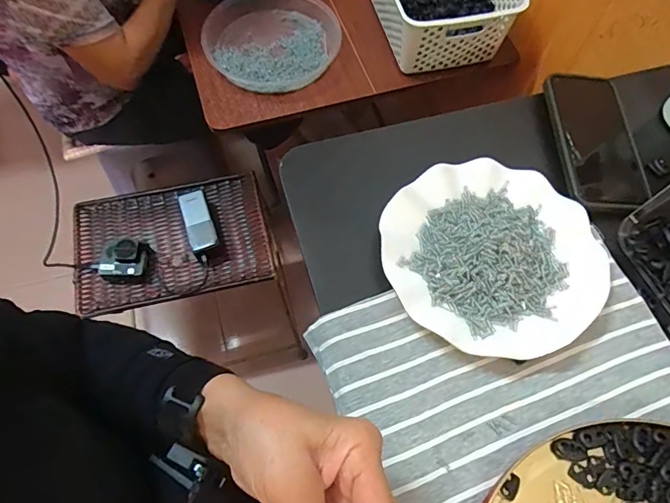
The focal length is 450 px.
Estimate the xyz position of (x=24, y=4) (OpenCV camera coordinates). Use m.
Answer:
(-0.454, -0.360, 0.660)

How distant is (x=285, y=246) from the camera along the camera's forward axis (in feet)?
4.01

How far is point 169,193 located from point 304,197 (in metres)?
0.62

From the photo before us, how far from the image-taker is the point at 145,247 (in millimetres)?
874

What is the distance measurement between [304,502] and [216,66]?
74.4 centimetres

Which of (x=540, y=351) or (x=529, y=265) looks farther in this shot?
(x=529, y=265)

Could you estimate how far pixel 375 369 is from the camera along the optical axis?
1.186ft

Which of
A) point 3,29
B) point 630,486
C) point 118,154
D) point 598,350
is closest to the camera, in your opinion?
point 630,486

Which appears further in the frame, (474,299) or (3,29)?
(3,29)

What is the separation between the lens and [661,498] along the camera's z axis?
1.043ft

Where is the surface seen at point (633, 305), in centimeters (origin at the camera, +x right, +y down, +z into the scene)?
(25.5, 4.6, 38.6)

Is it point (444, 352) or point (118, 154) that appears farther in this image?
point (118, 154)

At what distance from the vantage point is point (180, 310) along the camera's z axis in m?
0.84

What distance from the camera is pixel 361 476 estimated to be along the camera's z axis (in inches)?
9.33

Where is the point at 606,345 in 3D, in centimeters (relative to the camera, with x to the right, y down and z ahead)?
(22.6, 7.9, 37.6)

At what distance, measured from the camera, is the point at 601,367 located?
368mm

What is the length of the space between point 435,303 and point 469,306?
27mm

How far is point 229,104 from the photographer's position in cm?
77.6

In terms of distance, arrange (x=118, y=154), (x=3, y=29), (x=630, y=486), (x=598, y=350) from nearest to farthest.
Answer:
(x=630, y=486) < (x=598, y=350) < (x=3, y=29) < (x=118, y=154)

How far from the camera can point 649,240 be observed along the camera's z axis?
1.319 ft

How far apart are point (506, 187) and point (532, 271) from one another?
88 mm

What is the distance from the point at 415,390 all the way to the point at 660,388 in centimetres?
19.6

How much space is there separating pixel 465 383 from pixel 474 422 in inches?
1.16
